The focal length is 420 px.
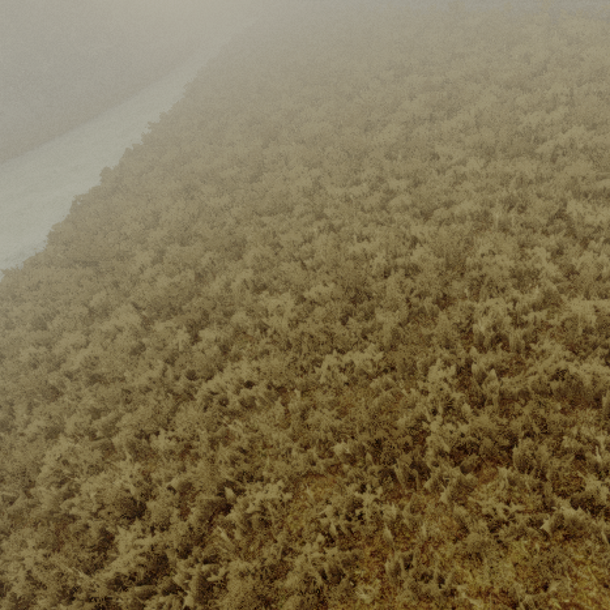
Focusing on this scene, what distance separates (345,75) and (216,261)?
13.7 metres

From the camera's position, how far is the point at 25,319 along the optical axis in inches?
426

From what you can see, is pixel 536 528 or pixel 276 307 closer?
pixel 536 528

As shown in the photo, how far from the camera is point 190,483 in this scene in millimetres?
6005

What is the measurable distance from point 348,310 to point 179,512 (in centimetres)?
392

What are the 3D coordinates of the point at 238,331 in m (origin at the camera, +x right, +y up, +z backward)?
(-1.24, -0.50, -8.23)

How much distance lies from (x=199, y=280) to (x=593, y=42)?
535 inches

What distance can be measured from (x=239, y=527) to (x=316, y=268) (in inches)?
199

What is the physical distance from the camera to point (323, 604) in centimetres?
435

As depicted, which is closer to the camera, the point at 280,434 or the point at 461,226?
the point at 280,434

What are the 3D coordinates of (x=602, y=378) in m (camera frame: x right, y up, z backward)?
(3.35, -0.82, -4.38)

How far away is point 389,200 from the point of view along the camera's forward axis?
983cm

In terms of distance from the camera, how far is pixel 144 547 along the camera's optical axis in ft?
16.6

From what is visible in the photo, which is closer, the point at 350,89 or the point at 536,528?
the point at 536,528

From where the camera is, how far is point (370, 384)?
5.88 meters

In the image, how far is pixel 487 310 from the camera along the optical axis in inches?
234

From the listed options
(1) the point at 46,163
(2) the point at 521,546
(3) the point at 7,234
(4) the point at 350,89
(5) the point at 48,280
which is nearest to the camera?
(2) the point at 521,546

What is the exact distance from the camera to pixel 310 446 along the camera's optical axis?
19.0 ft

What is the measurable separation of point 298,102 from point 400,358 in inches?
597

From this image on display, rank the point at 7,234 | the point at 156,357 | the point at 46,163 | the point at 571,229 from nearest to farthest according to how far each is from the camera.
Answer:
the point at 571,229 < the point at 156,357 < the point at 7,234 < the point at 46,163

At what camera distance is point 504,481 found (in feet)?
14.5
